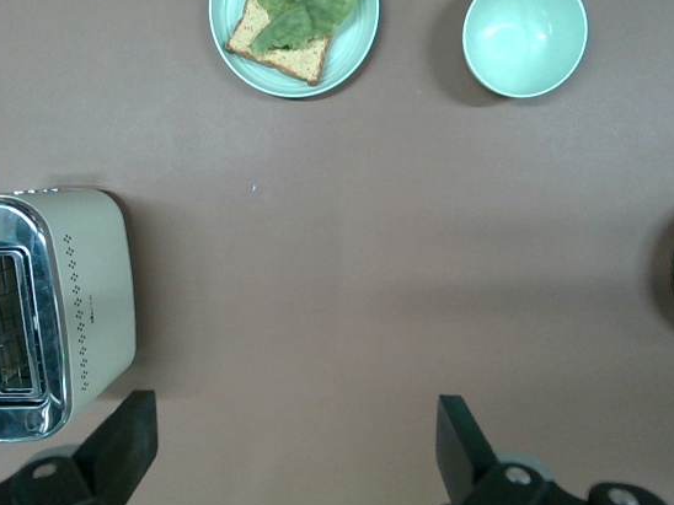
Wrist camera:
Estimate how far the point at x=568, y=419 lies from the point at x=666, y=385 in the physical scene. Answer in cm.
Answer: About 13.3 cm apart.
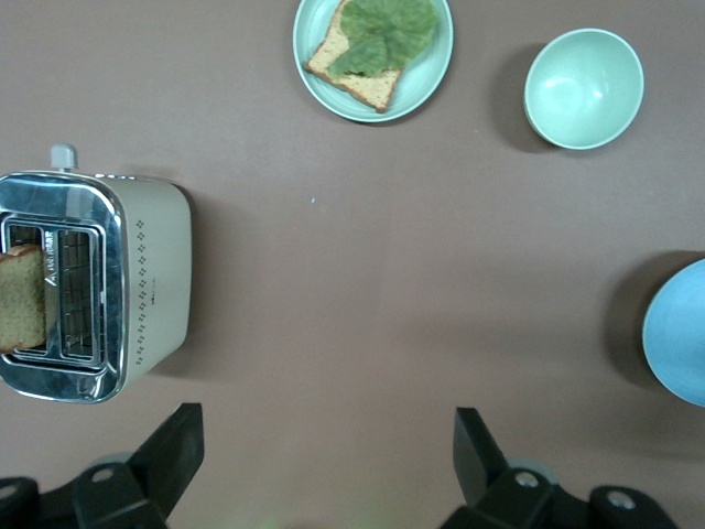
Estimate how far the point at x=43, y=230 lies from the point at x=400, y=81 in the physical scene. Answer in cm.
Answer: About 44.7 cm apart.
